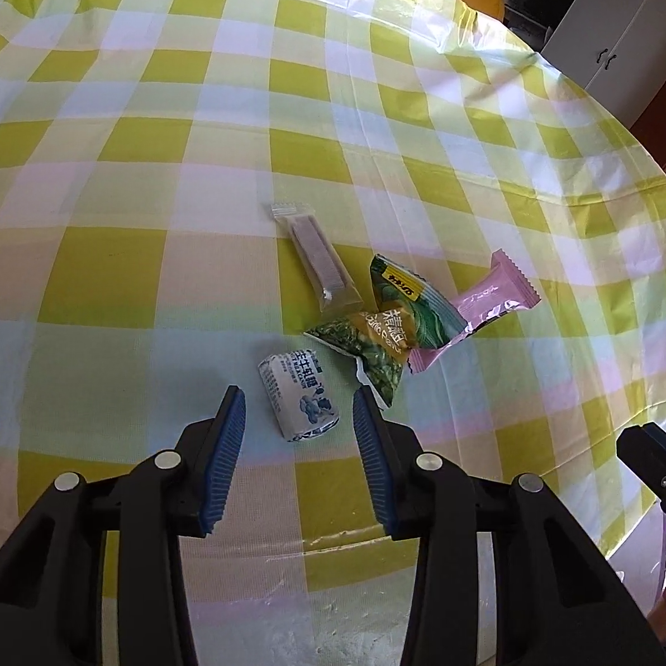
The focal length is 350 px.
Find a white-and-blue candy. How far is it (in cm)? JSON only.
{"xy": [299, 401], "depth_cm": 12.5}
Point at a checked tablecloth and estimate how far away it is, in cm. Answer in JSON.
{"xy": [75, 275], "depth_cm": 13.7}
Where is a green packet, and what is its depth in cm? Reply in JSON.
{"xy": [369, 353], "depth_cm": 13.6}
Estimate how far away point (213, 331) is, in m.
0.145
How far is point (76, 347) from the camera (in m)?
0.123
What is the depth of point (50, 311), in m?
0.125
